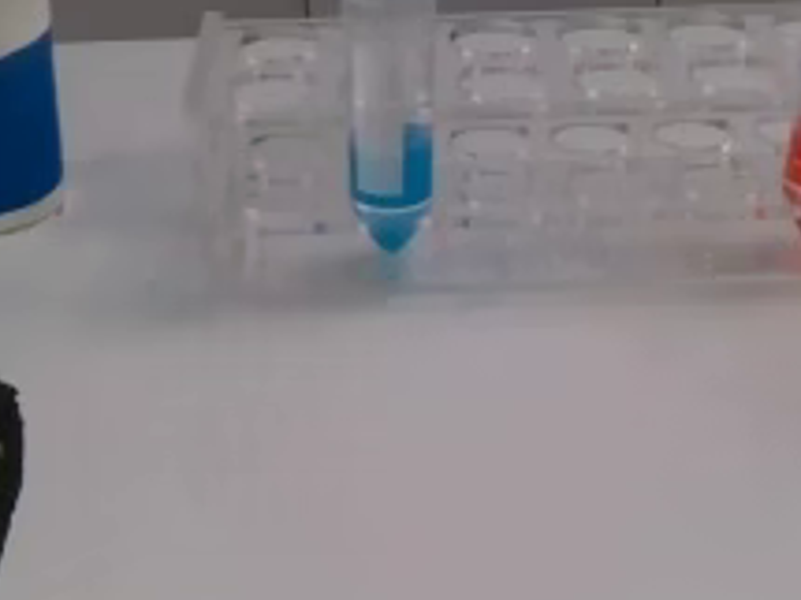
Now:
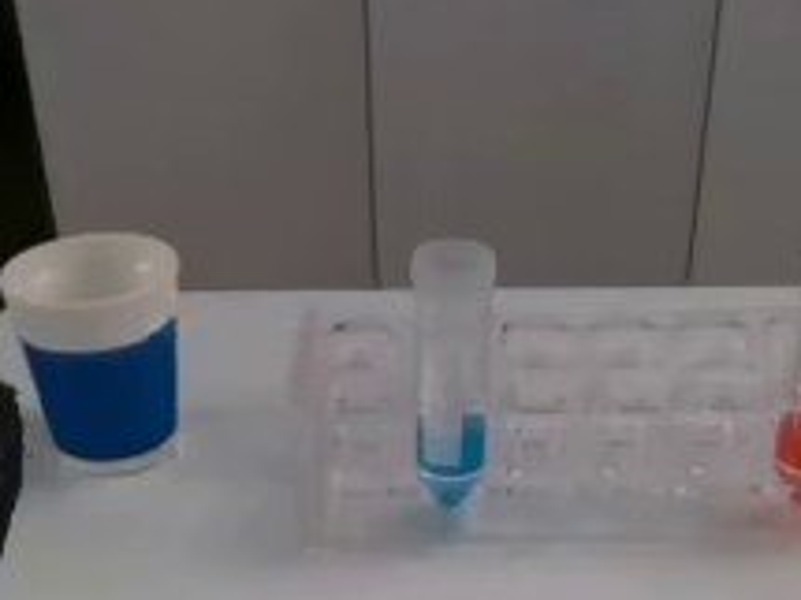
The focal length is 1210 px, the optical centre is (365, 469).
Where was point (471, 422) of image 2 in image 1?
[415, 138]
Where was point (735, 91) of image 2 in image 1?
out of view
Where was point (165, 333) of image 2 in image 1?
[36, 52]
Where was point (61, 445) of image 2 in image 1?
out of view
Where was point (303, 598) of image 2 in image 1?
[216, 361]
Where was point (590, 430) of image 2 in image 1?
[562, 146]
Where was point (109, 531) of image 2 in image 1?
out of view
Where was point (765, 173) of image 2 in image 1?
out of view
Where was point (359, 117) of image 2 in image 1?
out of view
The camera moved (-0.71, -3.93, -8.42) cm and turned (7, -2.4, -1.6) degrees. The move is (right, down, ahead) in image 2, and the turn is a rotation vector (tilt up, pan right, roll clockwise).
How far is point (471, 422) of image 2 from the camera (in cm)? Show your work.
In image 1: (415, 138)
Lens distortion: small
With the camera's turn undone = (415, 138) rotated by (-7, 2.4, 1.6) degrees = (471, 294)
Disparity in y = 294 - 422 = -128 px
Pixels from centre = 294 - 469 = -175 px
Depth = (focal length * move down - pixels from centre * move ahead) / disparity = (1210 * (-3.93) - (-175) * (-8.42)) / (-128) = (-4755.3 - 1473.5) / (-128) = -6228.8 / (-128) = 48.7 cm
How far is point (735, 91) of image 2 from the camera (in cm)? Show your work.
In image 1: out of view, so can't triangulate
Estimated depth: about 138.0 cm
